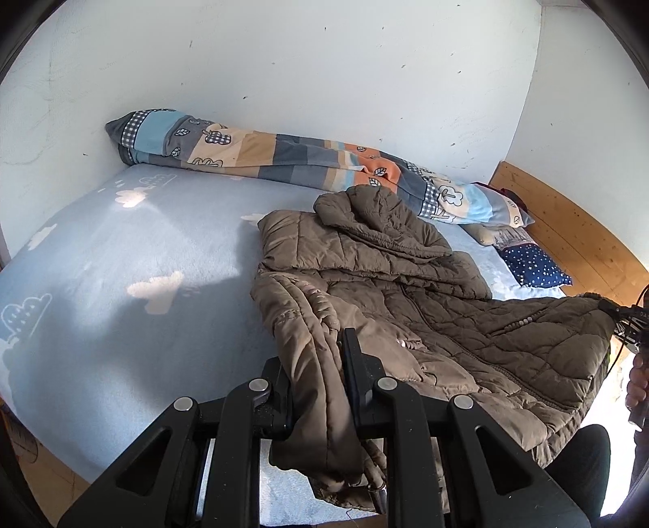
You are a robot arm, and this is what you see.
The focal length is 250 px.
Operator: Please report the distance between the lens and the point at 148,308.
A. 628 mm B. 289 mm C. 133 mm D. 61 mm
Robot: B.
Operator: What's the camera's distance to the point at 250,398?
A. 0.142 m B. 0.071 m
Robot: B.
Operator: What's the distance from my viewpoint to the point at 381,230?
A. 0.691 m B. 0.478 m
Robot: B.
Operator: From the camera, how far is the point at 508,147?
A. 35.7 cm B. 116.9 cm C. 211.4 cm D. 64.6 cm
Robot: B.
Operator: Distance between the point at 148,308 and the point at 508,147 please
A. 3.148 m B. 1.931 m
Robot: B.
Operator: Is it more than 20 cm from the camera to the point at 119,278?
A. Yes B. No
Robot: A.
